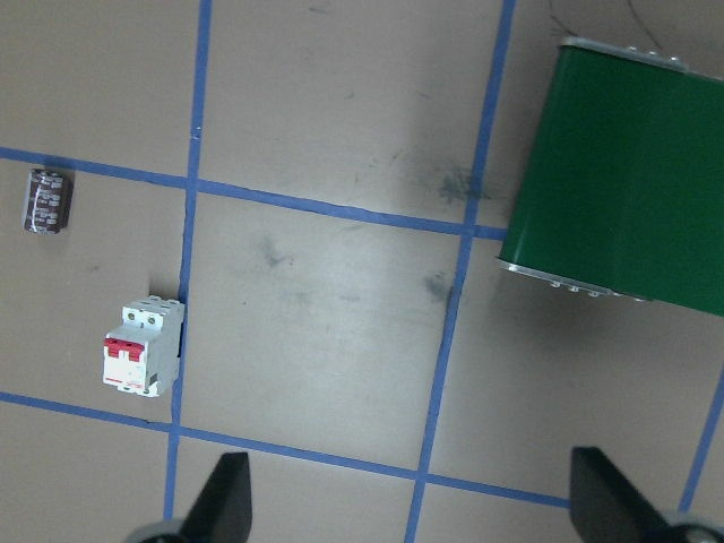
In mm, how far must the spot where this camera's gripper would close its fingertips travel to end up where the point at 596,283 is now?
267

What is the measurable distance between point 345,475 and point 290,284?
194mm

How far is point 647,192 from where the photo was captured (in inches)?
14.26

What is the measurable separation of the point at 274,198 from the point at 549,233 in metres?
0.228

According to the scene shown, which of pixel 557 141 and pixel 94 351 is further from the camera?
pixel 94 351

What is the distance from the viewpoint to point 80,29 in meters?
0.438

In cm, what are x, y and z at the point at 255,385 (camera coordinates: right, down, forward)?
(-10.5, 10.8, 49.1)

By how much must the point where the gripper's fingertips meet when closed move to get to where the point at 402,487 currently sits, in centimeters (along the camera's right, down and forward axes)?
(2.2, 14.9, 34.0)

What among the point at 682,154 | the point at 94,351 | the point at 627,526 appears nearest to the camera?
the point at 627,526

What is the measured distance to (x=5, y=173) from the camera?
469 mm

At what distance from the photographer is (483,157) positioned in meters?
0.431

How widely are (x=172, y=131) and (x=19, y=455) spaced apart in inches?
14.52

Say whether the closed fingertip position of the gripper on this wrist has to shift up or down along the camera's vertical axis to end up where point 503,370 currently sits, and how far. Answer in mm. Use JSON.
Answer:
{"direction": "down", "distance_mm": 31}

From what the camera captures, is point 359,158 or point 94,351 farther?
point 94,351

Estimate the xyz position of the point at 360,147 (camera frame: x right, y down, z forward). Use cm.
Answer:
(-0.6, -10.3, 43.8)

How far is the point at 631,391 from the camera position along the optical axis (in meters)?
0.463

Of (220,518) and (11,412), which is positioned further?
(11,412)

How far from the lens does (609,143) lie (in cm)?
35.7

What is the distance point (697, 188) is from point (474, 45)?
0.640 feet

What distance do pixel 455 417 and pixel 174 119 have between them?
1.191ft

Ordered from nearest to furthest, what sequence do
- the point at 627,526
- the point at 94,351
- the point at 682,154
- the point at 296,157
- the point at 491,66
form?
the point at 627,526 → the point at 682,154 → the point at 491,66 → the point at 296,157 → the point at 94,351

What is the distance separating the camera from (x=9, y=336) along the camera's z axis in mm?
503

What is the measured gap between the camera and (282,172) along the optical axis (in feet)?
1.471

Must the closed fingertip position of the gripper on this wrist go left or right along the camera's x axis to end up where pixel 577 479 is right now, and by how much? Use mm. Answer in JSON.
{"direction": "right", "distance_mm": 45}

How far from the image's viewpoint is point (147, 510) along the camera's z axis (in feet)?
1.742

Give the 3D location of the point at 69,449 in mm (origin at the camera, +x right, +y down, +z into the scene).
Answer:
(-299, 180, 524)

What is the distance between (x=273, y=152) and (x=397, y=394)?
243 mm
